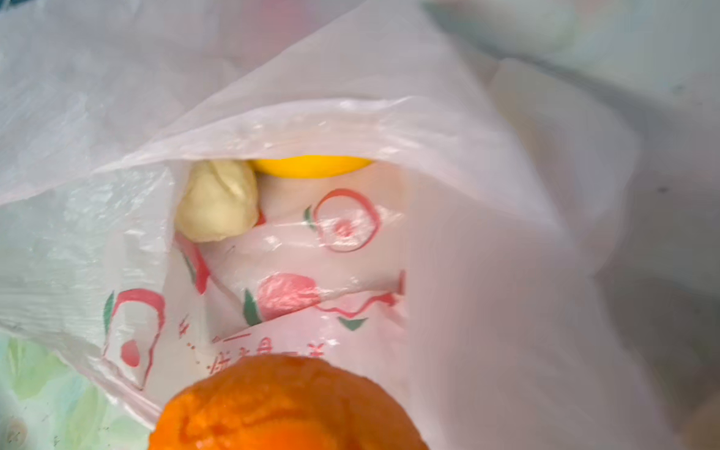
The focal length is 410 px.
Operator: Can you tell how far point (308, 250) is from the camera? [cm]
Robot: approximately 31.8 cm
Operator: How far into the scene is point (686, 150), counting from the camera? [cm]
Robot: approximately 30.5 cm
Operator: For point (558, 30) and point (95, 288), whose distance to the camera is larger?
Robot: point (558, 30)
